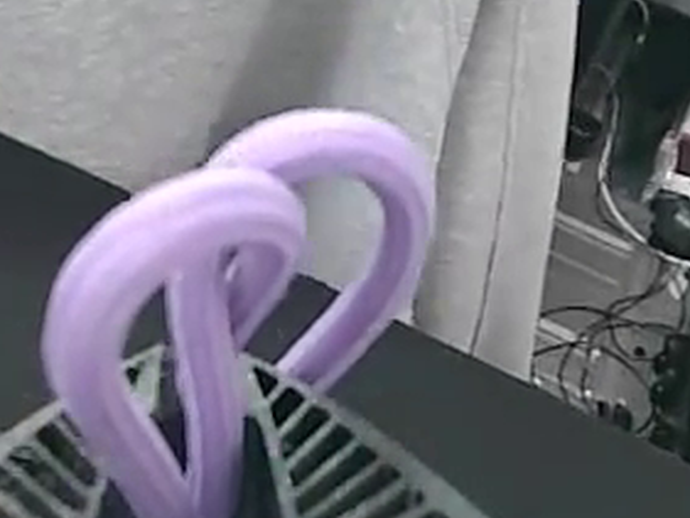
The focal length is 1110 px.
**Question:** Given the spot at <227, 317> and the spot at <178, 67>, return the one closer to the camera.
**Answer:** The spot at <227, 317>.

**Question:** From this vantage point, how far off is the spot at <209, 384>?
**Answer:** Approximately 0.119 m.

**Question:** Need the farther of the spot at <168, 72> and the spot at <661, 227> from the camera.
**Answer:** The spot at <661, 227>.

**Question:** how far away is the spot at <209, 384> from the spot at <168, 72>
**Answer:** Approximately 0.496 m.

**Question:** What is the Euclidean distance between the spot at <178, 67> and the spot at <470, 101>?
**Answer:** Approximately 0.161 m.

**Question:** The spot at <114, 389> vs the spot at <470, 101>, which is nearer the lens?
**Answer:** The spot at <114, 389>.

**Question:** I want to know how far the spot at <227, 317> is from the spot at <661, 227>.
**Answer:** Approximately 1.740 m.

